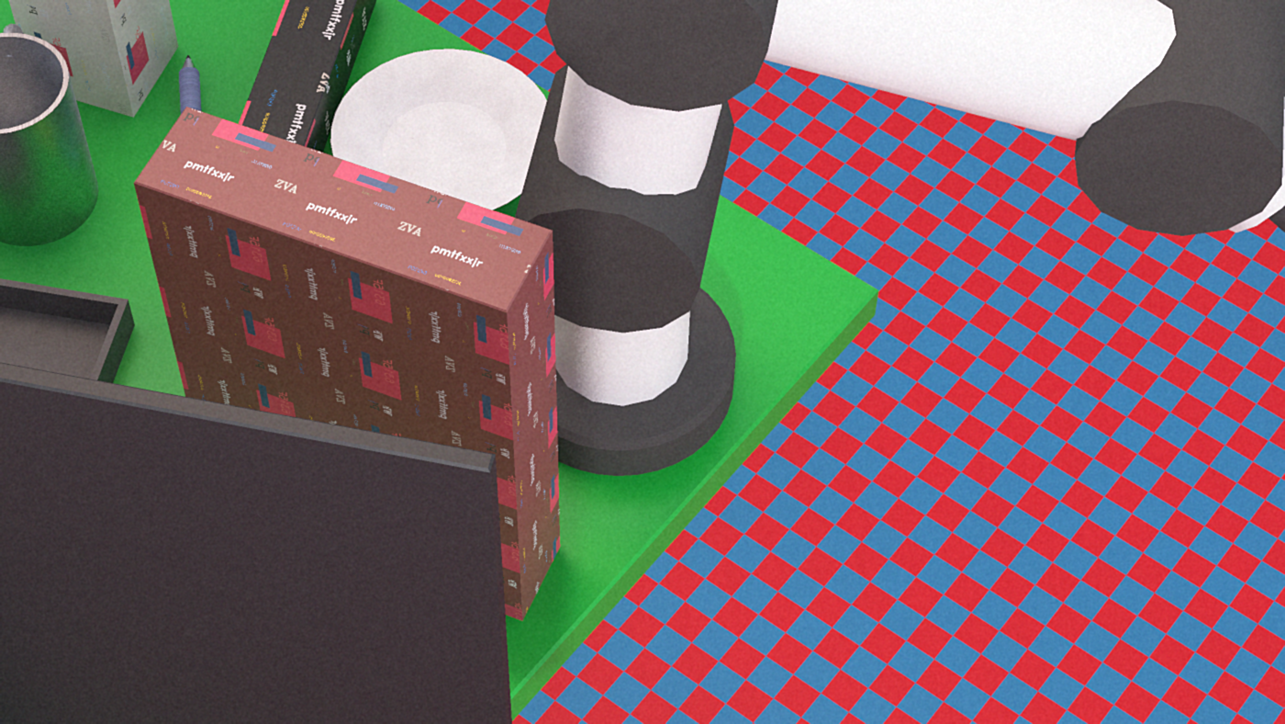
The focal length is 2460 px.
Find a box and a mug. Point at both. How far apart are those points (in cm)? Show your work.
Box: at (362, 310), depth ≈ 119.0 cm
Mug: at (41, 147), depth ≈ 146.3 cm
Offset across the image ≈ 24.4 cm
Depth offset = 146.3 - 119.0 = 27.3 cm
Straight-line distance = sqrt(offset across the image^2 + depth offset^2) = sqrt(24.4^2 + 27.3^2) = 36.6 cm
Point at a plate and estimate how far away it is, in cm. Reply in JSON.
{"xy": [443, 124], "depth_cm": 158.4}
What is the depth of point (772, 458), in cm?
249.0
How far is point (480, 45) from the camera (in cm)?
280.6
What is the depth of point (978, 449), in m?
2.50
